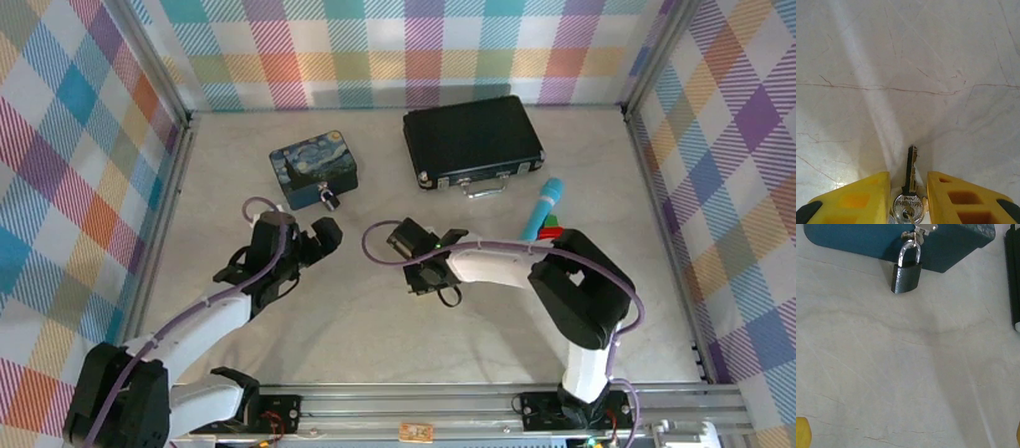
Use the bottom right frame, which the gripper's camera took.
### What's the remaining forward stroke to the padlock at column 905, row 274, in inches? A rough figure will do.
6 inches

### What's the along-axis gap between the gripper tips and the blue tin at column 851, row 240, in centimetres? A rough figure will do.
14 centimetres

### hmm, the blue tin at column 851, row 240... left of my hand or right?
Left

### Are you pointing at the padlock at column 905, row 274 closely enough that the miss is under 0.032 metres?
No

